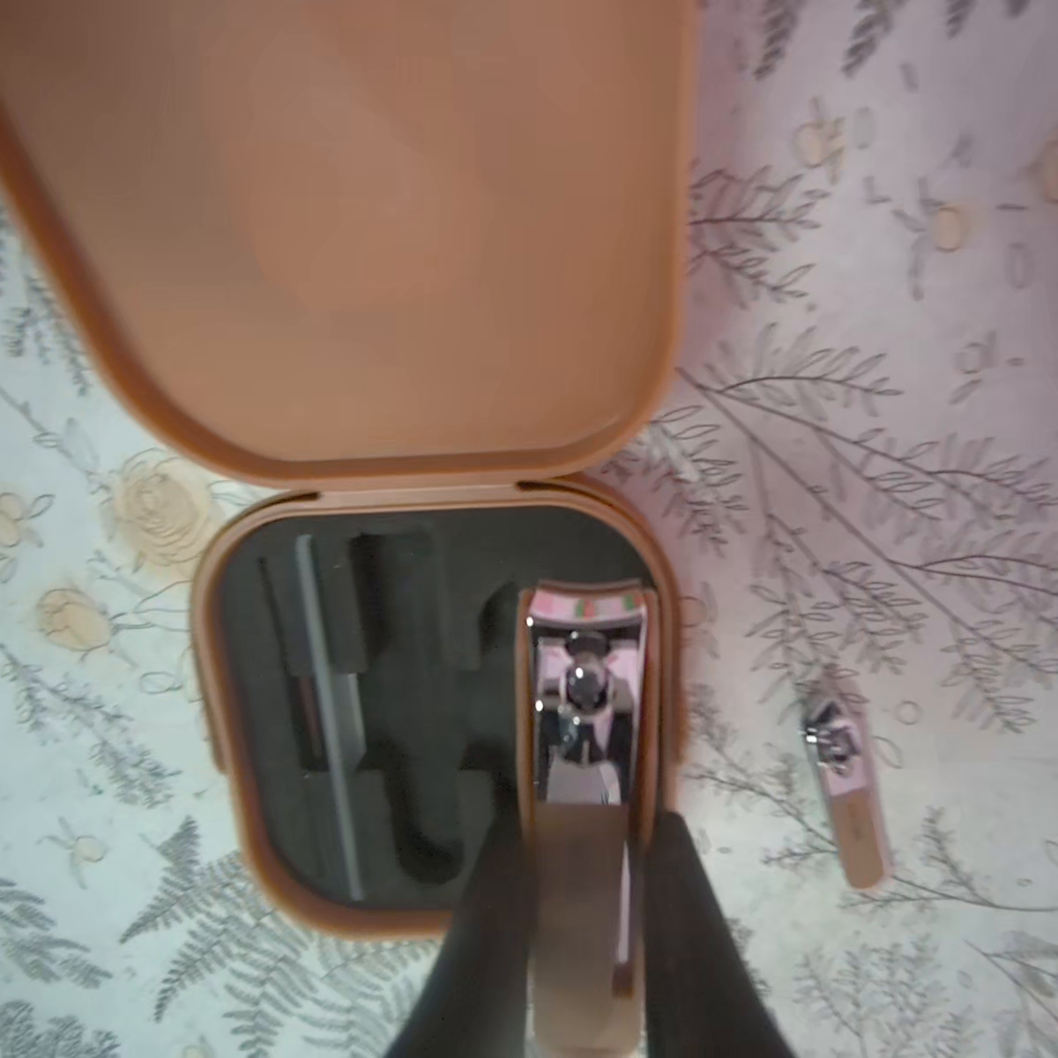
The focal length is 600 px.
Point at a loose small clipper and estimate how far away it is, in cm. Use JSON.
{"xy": [845, 787], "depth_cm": 14.7}
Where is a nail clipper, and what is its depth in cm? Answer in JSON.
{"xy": [584, 713], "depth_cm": 8.5}
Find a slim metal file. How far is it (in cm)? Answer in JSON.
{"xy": [334, 713], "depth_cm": 14.1}
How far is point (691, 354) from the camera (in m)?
0.135
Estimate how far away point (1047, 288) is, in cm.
13.0
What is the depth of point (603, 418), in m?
0.121
